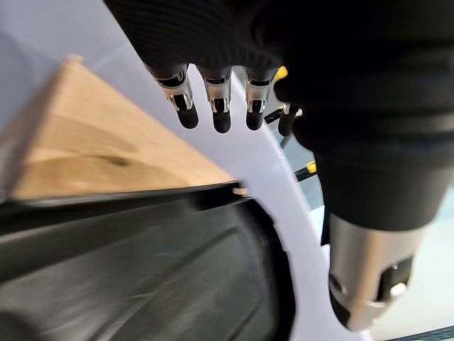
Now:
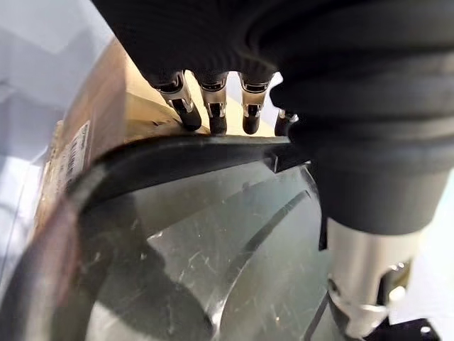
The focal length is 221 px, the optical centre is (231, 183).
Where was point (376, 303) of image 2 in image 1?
on the gripper
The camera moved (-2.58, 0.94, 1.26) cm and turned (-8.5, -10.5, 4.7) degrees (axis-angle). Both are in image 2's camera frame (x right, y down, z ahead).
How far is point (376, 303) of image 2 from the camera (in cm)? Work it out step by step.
In image 1: it moves with the camera, so can't triangulate
Depth by eye ≈ 7.8 cm
